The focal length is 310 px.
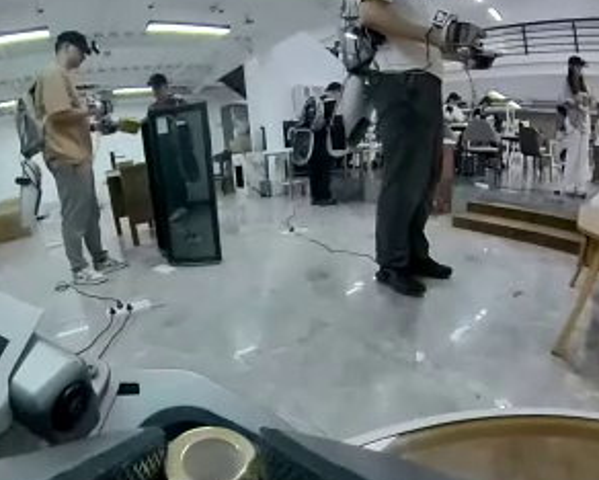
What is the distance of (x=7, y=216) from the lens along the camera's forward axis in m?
3.69

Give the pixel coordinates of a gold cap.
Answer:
(214, 470)

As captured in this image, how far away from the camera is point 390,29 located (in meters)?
1.24

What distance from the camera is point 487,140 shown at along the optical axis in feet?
12.72

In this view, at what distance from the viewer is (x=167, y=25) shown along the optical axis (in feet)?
11.51

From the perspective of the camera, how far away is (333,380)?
3.162 ft

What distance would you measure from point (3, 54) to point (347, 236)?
5.13 m

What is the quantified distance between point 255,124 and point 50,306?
4.75m

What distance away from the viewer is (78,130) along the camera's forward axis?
1498mm

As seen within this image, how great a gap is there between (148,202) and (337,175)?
2.74 m

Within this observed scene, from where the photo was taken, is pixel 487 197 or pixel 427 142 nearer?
pixel 427 142

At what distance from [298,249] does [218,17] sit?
3999mm

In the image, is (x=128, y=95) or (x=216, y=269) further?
(x=128, y=95)

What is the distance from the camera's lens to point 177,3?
345.4 centimetres

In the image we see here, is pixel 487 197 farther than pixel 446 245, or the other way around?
pixel 487 197

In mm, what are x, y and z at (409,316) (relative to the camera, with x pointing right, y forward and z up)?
(493, 1367, -328)

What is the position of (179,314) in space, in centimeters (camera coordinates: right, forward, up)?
(-56.5, 137.0, -35.8)

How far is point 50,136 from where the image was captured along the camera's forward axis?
4.575 ft
